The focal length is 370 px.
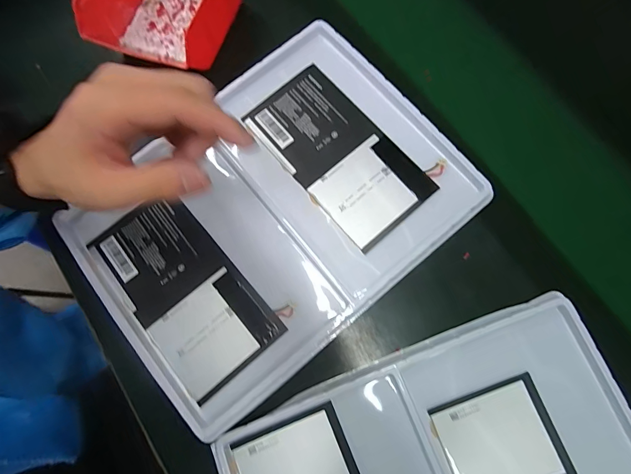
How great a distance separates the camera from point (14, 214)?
0.296 meters

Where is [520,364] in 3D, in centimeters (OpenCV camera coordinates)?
(17.3, 10.8, 31.1)

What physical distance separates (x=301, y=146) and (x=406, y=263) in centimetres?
14.3

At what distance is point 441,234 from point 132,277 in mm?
271

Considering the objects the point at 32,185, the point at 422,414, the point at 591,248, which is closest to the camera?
the point at 32,185

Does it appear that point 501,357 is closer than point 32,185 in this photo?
No

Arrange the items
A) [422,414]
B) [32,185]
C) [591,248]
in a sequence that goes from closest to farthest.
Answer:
[32,185], [422,414], [591,248]

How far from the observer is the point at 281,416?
0.306 m

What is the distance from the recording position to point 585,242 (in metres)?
0.343

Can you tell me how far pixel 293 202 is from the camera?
33.1cm

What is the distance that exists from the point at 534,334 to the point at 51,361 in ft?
1.321

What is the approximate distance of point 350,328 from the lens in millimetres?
330

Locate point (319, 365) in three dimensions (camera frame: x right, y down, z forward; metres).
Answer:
(0.003, 0.113, 0.323)

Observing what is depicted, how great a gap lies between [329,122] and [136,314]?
242 mm

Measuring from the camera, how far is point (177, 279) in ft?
1.045

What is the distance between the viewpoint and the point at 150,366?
308 mm

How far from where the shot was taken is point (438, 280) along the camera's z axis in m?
0.335

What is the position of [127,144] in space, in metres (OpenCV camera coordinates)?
(-0.100, -0.049, 0.196)

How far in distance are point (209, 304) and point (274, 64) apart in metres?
0.237

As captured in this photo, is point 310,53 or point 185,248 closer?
point 185,248

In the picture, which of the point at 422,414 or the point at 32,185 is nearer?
the point at 32,185

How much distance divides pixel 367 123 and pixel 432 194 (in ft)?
0.292

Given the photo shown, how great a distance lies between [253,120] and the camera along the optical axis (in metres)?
0.351
